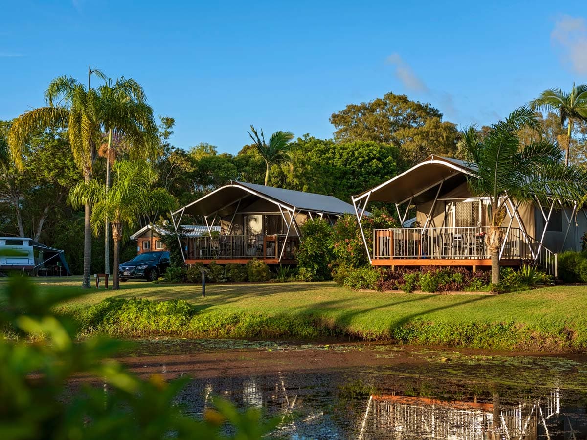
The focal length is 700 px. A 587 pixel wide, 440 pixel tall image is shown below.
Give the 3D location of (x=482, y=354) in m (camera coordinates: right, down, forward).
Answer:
(3.73, 2.66, 13.83)

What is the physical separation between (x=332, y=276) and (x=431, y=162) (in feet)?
22.5

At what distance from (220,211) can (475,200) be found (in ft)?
43.9

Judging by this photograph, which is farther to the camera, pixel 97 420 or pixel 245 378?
pixel 245 378

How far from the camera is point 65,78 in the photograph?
80.9 feet

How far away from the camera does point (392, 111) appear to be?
61531mm

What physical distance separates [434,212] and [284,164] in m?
20.2

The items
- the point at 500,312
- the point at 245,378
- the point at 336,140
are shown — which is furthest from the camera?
the point at 336,140

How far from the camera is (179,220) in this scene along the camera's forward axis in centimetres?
3153

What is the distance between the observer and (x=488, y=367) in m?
12.4

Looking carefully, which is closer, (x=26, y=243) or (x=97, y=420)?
(x=97, y=420)

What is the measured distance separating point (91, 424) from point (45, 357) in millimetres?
234

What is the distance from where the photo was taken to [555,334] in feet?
46.3

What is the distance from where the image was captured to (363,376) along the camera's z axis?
467 inches

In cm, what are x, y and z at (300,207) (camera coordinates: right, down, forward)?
(29, -54, 3036)

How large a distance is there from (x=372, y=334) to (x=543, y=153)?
750cm

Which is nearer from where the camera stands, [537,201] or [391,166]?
[537,201]

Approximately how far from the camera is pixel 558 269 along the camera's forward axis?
70.7 ft

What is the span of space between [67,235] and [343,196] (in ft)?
61.2

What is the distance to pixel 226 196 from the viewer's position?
32031mm

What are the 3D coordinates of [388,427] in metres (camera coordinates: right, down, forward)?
(1.18, 2.58, 8.70)

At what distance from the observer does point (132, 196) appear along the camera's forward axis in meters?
23.5

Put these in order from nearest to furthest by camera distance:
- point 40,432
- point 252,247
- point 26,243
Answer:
point 40,432, point 252,247, point 26,243
